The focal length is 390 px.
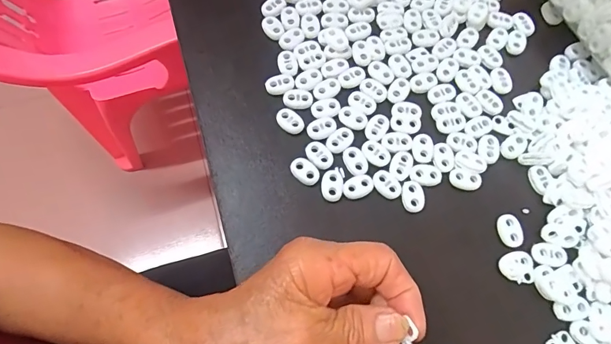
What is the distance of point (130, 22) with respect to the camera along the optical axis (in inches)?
37.13

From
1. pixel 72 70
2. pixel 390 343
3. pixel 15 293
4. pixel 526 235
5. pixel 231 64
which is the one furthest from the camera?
pixel 72 70

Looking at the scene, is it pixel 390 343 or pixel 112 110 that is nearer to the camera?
pixel 390 343

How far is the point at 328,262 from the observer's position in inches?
7.23

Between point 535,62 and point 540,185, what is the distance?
0.107 m

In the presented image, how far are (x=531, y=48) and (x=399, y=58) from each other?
112 millimetres

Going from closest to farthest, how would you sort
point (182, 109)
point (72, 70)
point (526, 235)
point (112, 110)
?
point (526, 235) → point (72, 70) → point (112, 110) → point (182, 109)

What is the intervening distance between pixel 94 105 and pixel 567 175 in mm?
849

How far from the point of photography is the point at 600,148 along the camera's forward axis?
276 millimetres

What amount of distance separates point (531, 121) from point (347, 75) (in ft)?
0.471

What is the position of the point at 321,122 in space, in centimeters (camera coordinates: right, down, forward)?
(1.2, -3.7, 29.4)

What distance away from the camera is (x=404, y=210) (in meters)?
0.278

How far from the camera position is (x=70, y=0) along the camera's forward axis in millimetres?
908

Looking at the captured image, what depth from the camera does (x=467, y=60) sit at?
0.317 metres

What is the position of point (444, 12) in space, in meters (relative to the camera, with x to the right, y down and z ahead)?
(0.117, -0.134, 0.331)

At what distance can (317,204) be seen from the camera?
277mm

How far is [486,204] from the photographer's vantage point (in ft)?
0.914

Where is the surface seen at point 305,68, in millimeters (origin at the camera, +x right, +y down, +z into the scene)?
(0, -81, 309)

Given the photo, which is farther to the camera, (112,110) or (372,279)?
(112,110)

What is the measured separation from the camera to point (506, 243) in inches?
10.64

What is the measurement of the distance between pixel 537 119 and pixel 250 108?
21.9 cm

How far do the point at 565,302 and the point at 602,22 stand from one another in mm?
203

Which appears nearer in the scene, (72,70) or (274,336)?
(274,336)
